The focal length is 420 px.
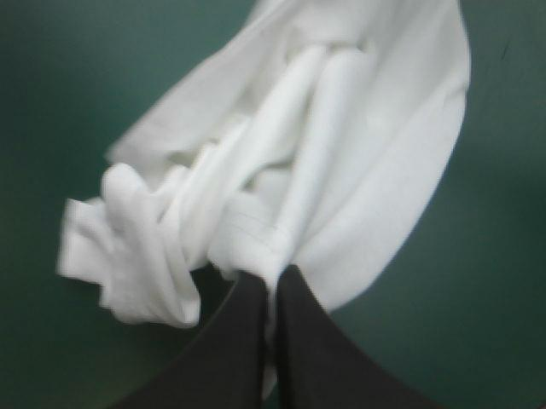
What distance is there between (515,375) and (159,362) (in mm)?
274

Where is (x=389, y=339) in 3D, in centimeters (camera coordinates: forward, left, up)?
(33.6, -9.5, -12.4)

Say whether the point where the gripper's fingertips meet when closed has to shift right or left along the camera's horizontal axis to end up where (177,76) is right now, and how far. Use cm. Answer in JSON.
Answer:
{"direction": "left", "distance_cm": 8.1}

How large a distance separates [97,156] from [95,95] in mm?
55

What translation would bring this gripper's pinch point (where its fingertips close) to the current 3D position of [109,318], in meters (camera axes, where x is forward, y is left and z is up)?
(0.213, 0.127, -0.074)

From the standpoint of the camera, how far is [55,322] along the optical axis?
0.334 meters

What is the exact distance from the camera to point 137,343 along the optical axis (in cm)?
33.1

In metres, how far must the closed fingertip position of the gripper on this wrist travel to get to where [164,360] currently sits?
0.249

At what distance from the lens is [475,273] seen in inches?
13.41

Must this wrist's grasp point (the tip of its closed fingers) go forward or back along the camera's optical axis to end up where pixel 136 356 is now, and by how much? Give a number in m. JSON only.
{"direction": "forward", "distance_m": 0.215}

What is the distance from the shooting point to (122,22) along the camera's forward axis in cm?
37.4

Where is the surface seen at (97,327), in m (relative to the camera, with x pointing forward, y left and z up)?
(0.337, 0.136, -0.114)

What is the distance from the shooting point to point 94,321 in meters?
0.333

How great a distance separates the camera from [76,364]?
1.081 ft

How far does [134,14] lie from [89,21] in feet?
0.130

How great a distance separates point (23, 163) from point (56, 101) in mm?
59

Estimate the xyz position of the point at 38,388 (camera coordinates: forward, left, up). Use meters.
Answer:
(0.332, 0.180, -0.160)

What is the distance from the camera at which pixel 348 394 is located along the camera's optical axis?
0.061 m

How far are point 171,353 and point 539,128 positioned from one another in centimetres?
35.6

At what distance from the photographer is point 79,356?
0.330 m

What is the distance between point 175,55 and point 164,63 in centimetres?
1.2

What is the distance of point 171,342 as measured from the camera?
0.331m
